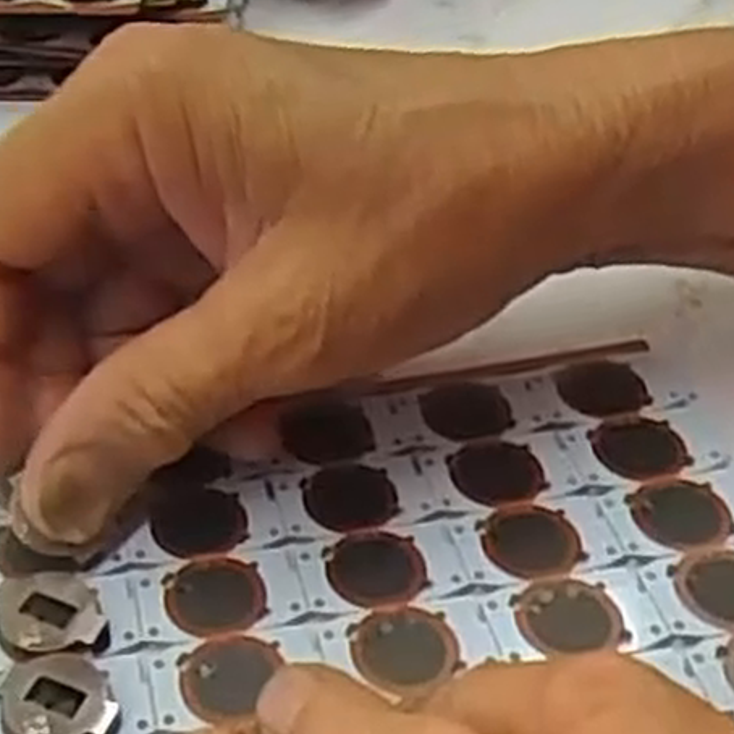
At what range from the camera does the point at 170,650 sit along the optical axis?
0.751ft

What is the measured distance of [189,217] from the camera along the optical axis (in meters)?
0.231

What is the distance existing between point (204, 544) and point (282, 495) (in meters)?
0.019

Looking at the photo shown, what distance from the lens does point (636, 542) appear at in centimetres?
25.2

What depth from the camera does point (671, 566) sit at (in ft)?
0.816

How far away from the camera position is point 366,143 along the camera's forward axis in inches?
8.60

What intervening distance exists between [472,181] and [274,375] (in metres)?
0.048

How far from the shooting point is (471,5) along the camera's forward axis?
1.435ft

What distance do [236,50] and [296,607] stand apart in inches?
3.95

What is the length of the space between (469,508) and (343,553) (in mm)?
27

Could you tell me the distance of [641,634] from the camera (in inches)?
9.36

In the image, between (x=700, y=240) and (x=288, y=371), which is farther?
(x=700, y=240)

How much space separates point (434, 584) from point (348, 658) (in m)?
0.023

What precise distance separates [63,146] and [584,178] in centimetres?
9.3

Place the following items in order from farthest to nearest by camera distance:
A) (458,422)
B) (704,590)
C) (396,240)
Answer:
(458,422), (704,590), (396,240)

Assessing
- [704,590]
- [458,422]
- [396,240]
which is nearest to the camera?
[396,240]

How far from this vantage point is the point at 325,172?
0.217 m

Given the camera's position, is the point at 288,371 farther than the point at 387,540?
No

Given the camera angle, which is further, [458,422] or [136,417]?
[458,422]

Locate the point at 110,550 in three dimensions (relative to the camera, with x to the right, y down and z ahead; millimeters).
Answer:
(-48, 35, 244)

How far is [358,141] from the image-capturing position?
8.59 inches

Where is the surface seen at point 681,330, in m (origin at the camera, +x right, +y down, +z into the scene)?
(0.071, -0.009, 0.305)

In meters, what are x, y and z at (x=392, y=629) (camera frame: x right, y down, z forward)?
(0.004, 0.046, 0.235)
